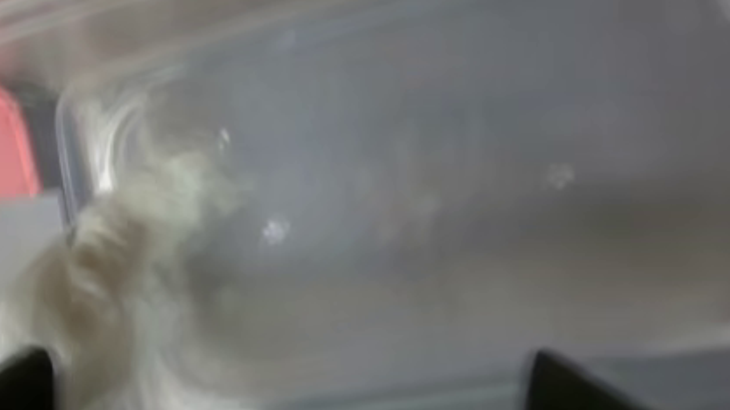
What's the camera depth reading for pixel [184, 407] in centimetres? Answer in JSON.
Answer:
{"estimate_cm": 26.1}
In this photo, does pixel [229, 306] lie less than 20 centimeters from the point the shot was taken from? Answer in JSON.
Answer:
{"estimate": false}
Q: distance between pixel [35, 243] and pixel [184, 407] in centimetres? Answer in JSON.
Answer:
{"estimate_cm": 10.3}
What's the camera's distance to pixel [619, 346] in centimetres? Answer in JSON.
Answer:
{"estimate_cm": 24.6}
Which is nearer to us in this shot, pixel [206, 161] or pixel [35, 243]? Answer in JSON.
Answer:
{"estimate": "pixel [35, 243]"}
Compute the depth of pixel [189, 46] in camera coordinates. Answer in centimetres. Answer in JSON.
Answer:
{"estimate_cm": 24.6}
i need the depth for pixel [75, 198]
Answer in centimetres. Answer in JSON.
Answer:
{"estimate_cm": 24.8}
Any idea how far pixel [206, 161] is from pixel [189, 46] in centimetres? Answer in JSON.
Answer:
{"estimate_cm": 5.3}
